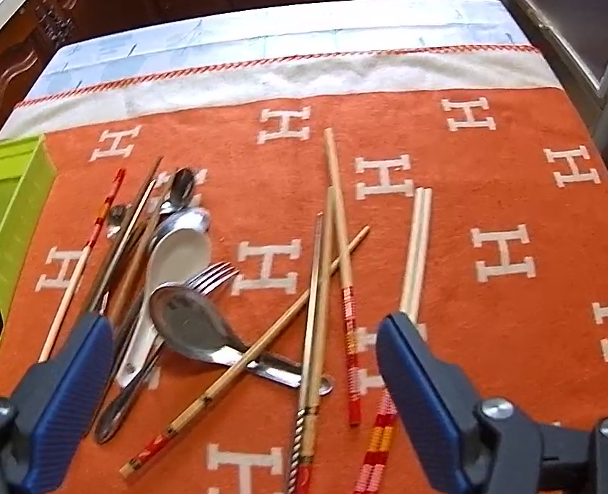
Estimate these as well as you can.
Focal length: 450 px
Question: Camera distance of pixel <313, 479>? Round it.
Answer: 23cm from the camera.

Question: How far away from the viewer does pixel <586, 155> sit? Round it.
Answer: Somewhere near 34cm.

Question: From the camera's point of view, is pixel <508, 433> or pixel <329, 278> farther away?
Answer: Pixel <329, 278>, it's more distant.

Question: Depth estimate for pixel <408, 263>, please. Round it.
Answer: Estimated at 30cm.

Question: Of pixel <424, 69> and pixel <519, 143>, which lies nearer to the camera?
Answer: Going with pixel <519, 143>.

